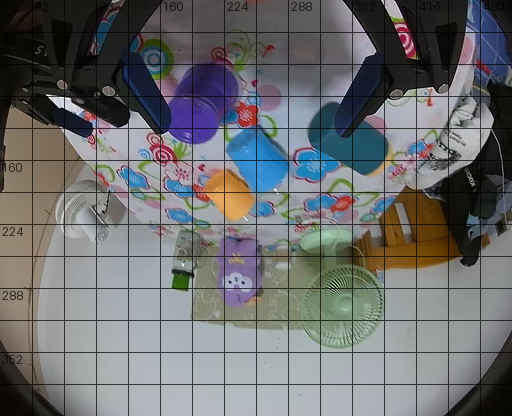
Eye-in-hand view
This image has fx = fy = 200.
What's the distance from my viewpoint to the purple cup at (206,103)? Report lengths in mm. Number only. 148
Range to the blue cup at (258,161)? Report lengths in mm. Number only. 239
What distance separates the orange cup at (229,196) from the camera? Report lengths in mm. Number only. 316
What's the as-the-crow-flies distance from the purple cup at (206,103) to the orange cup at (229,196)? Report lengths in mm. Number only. 186
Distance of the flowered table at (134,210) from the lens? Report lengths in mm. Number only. 505
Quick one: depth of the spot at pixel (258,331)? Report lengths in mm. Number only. 524
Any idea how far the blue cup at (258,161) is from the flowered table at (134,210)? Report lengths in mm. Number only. 459
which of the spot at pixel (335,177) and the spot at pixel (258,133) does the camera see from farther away spot at pixel (335,177)
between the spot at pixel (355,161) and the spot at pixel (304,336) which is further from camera spot at pixel (304,336)
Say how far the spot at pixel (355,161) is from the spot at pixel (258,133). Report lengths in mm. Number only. 126
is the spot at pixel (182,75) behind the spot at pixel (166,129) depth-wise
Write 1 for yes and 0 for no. 1
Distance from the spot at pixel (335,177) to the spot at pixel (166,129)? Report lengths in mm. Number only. 306
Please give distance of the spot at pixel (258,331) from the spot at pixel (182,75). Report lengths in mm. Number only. 680
